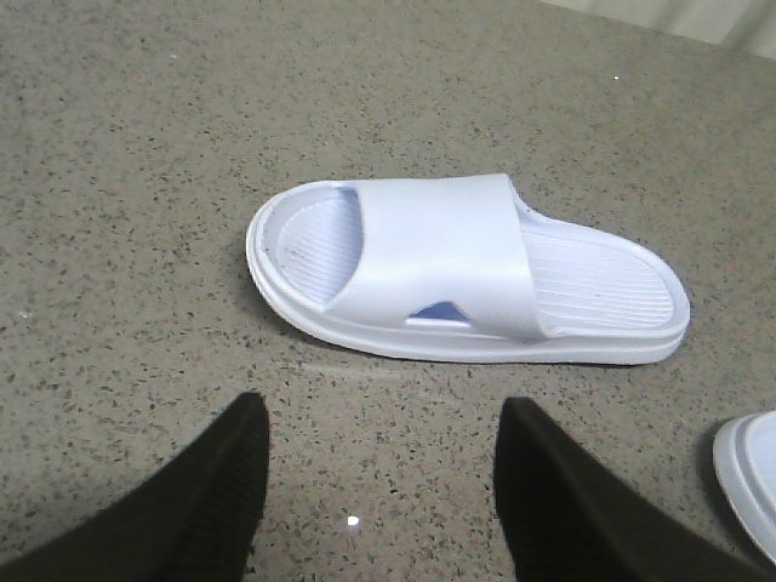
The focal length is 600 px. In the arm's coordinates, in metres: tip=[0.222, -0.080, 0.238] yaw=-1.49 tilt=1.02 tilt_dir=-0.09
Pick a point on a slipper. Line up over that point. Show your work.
Slipper: at (443, 269)
Where the gripper would land: (275, 563)
Gap right in the image ≈ 0.052 m
Gap up in the image ≈ 0.114 m
Image right, in the arm's axes = (cos(yaw), sin(yaw)) = (cos(-1.49), sin(-1.49)) = (0.081, -0.997)
Image up, in the arm's axes = (-sin(yaw), cos(yaw)) = (0.997, 0.081)
Move = gap right * image right + gap up * image up = 0.052 * (0.081, -0.997) + 0.114 * (0.997, 0.081) = (0.118, -0.043) m
Goal = tip + move = (0.222, -0.080) + (0.118, -0.043) = (0.340, -0.123) m
Distance to move = sqrt(0.118^2 + (-0.043)^2) = 0.126 m
Already lined up (within 0.02 m)? 0.126 >= 0.02, so no
